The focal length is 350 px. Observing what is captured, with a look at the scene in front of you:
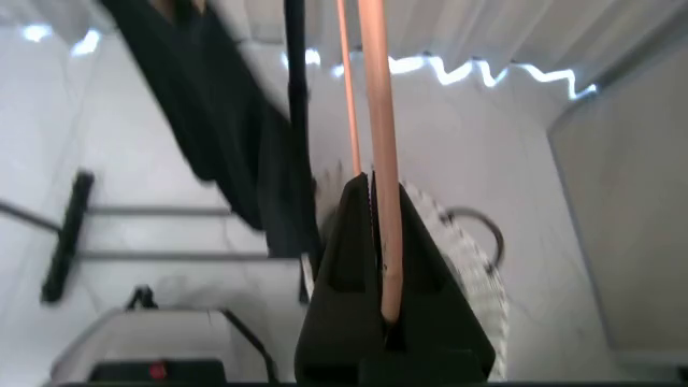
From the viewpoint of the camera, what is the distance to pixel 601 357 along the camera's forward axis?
1.058m

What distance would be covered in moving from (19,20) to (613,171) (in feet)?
6.912

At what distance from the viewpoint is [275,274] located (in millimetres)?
1065

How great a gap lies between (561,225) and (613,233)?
16.3 cm

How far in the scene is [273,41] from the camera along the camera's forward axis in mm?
1341

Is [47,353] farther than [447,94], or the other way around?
[447,94]

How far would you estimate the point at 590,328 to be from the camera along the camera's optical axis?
3.570ft

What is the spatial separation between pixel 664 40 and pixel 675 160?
0.395 metres

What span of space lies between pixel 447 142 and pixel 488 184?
214mm

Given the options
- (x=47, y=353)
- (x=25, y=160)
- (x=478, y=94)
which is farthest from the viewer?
(x=478, y=94)

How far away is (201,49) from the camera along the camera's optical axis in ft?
0.827

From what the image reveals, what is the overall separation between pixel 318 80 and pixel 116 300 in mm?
1000

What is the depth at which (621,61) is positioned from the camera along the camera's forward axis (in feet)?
3.959

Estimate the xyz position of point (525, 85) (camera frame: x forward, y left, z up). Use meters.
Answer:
(1.432, -0.769, 0.451)

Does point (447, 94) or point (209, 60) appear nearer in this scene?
point (209, 60)

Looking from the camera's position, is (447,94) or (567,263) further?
(447,94)

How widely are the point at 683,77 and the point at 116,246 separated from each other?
1.682m

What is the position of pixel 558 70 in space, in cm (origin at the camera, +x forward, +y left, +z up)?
(141.7, -90.1, 51.0)

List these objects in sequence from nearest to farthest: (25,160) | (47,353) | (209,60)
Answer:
1. (209,60)
2. (47,353)
3. (25,160)

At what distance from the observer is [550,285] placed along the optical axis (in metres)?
1.130

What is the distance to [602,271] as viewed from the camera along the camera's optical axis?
1.095m

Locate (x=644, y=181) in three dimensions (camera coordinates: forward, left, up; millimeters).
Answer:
(989, -881, 36)

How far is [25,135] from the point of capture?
45.09 inches
